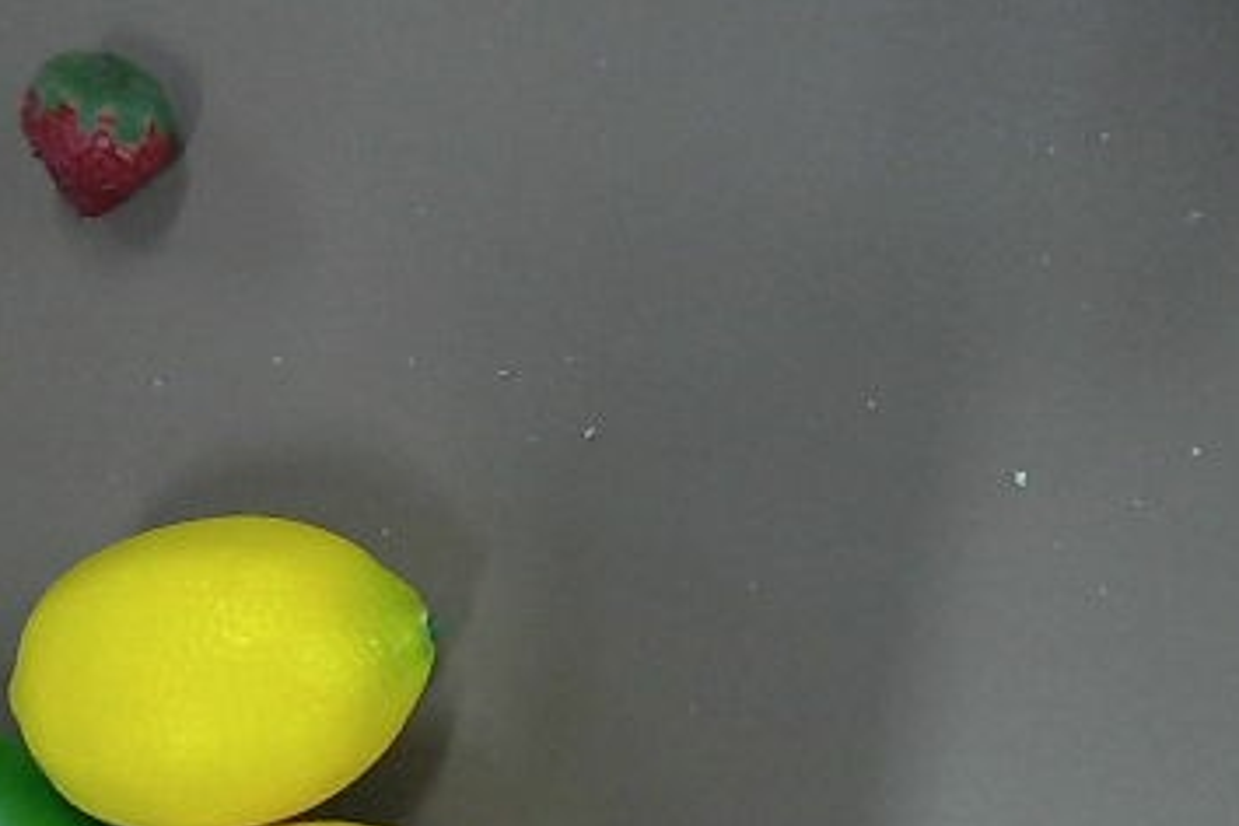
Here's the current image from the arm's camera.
Find the true width of the tiny red strawberry.
(1) 2.1 centimetres
(2) 4.8 centimetres
(3) 3.2 centimetres

(3)

How far away from the viewer does the tiny red strawberry sit?
(1) 24.5 centimetres
(2) 35.6 centimetres

(2)

